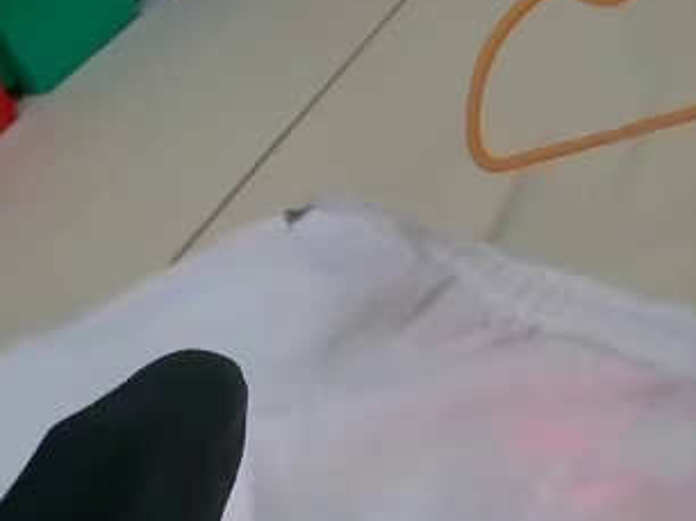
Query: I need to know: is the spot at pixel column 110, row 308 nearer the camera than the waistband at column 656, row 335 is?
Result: no
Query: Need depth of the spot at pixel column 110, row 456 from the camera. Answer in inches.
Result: 3.0in from the camera.
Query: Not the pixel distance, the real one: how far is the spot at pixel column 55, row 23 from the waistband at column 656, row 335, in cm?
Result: It's about 46.6cm.
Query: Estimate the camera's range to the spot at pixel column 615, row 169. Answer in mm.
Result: The spot at pixel column 615, row 169 sits about 315mm away.
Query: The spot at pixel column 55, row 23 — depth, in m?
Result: It's about 0.587m away.
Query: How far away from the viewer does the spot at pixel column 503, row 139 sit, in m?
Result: 0.355m, roughly.
